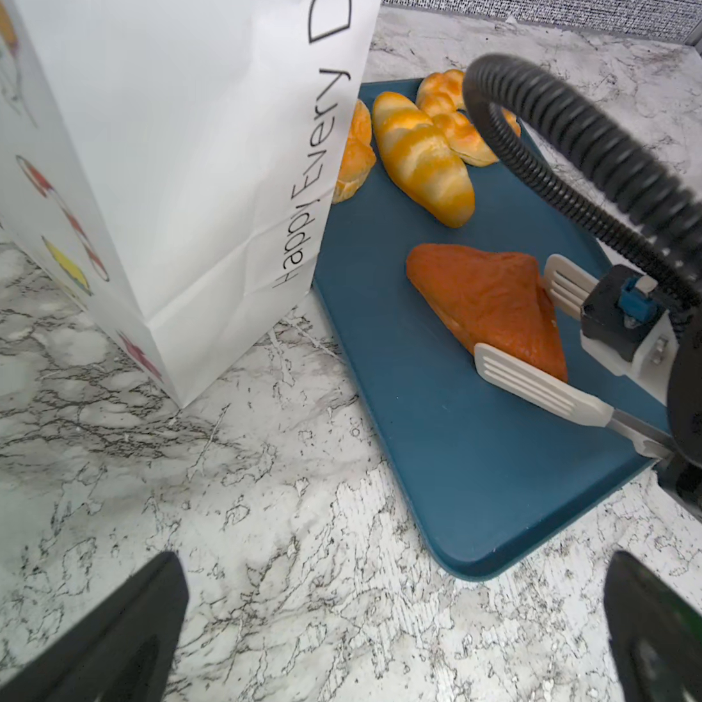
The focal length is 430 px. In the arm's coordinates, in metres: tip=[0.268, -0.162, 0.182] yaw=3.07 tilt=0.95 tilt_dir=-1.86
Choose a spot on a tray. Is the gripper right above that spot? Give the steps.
Tray: pixel (423, 470)
Spot straight below the gripper: (298, 564)
Offset right in the image ≈ 0.077 m
Offset up in the image ≈ 0.052 m
Image right, in the arm's axes = (cos(yaw), sin(yaw)) = (cos(3.07), sin(3.07)) = (-0.997, 0.072)
Image up, in the arm's axes = (-sin(yaw), cos(yaw)) = (-0.072, -0.997)
Move = offset right · image right + offset up · image up = 0.077 · (-0.997, 0.072) + 0.052 · (-0.072, -0.997) = (-0.081, -0.046) m
Goal = tip + move = (0.268, -0.162) + (-0.081, -0.046) = (0.187, -0.208) m
Distance to move = √((-0.081)² + (-0.046)²) = 0.093 m
Lined up (within 0.02 m)? 0.093 ≥ 0.02, so no
